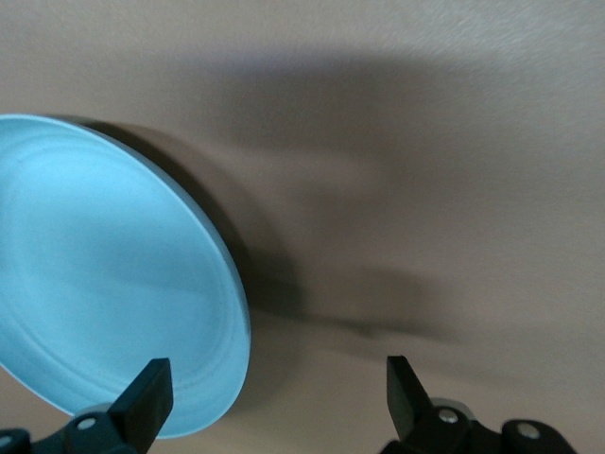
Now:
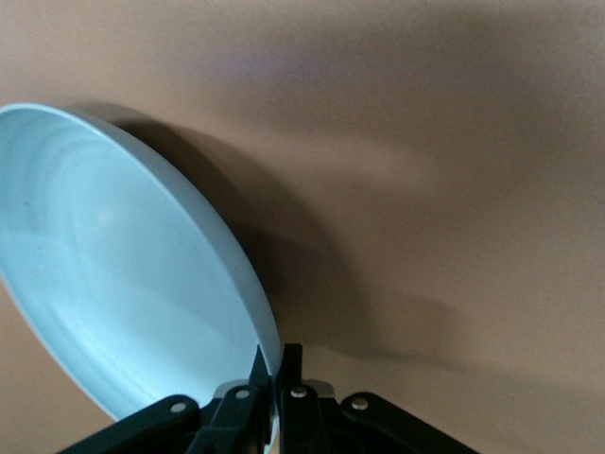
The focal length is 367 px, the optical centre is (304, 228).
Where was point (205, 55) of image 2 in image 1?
[86, 88]
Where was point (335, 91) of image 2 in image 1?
[181, 100]
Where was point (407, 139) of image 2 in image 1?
[236, 126]
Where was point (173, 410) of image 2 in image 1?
on the gripper
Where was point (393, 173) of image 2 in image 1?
[234, 152]
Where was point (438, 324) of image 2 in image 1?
[296, 262]
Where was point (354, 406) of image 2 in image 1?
on the gripper
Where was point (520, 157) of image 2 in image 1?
[306, 125]
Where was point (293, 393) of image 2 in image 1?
on the gripper
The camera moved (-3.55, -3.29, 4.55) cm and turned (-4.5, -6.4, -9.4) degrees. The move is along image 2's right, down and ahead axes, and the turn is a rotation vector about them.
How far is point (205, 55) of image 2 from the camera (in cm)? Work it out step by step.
Same point in image 1: (86, 88)
Lens distortion: small
Without the rotation = (86, 88) rotated by (4.5, 6.4, 9.4) degrees = (158, 32)
Shift in x = 158 − 205 = -47 px
Pixels from centre = 158 − 304 = -146 px
Depth = (focal length × move right − pixels from centre × move ahead) / shift = (367 × (-3.55) − (-146) × 4.55) / (-47) = (-1302.85 − (-664.3)) / (-47) = -638.55 / (-47) = 13.6 cm
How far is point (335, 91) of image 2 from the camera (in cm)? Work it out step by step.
Same point in image 1: (181, 100)
Lens distortion: small
Without the rotation = (181, 100) rotated by (4.5, 6.4, 9.4) degrees = (246, 55)
Shift in x = 246 − 335 = -89 px
Pixels from centre = 246 − 304 = -58 px
Depth = (focal length × move right − pixels from centre × move ahead) / shift = (367 × (-3.55) − (-58) × 4.55) / (-89) = (-1302.85 − (-263.9)) / (-89) = -1038.95 / (-89) = 11.7 cm
